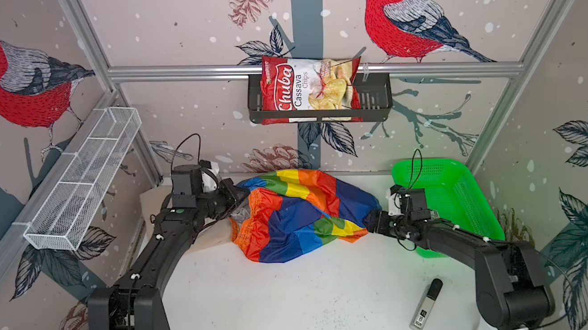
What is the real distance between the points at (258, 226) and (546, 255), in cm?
80.1
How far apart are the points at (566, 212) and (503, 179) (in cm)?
28.3
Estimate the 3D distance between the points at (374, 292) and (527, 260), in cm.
46.4
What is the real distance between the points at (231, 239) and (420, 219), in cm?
55.9
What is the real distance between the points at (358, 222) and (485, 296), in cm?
49.4
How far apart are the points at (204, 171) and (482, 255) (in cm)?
55.7
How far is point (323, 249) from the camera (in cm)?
103.4
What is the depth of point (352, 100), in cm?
91.4
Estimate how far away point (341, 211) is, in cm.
100.9
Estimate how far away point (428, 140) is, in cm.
119.7
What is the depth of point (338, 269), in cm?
98.9
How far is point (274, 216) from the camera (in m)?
0.986
